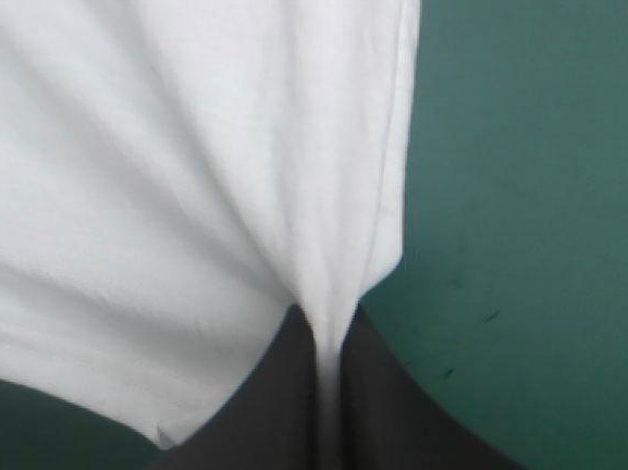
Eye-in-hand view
Operator: Tell me the distance from the viewpoint to the spot at pixel (582, 272).
A: 15.5 cm
B: 37.7 cm
C: 24.1 cm
Robot: C
Operator: How far does the camera sit from the bench located at (534, 184)?
A: 23.7 cm
B: 5.1 cm
C: 51.0 cm
D: 11.0 cm
Robot: A
Operator: Between the spot at pixel (540, 49) and the bench located at (534, 184), what's the distance?
A: 18.7 cm
B: 3.2 cm
C: 10.4 cm
D: 5.8 cm
Robot: D
Operator: Taking 10 cm as the threshold, is the spot at pixel (66, 328) beyond it from the camera?
A: Yes
B: No
Robot: A
Operator: Depth of the spot at pixel (137, 378) from the viewer?
A: 7.7 cm
B: 13.7 cm
C: 24.0 cm
Robot: C
Operator: Estimate the distance from the camera to the spot at pixel (625, 79).
A: 6.8 cm
B: 12.5 cm
C: 22.8 cm
Robot: C
Operator: Measure the spot at pixel (137, 378) to the spot at pixel (409, 345), straight line.
A: 22.7 cm
B: 6.5 cm
C: 3.5 cm
D: 12.1 cm
Robot: D
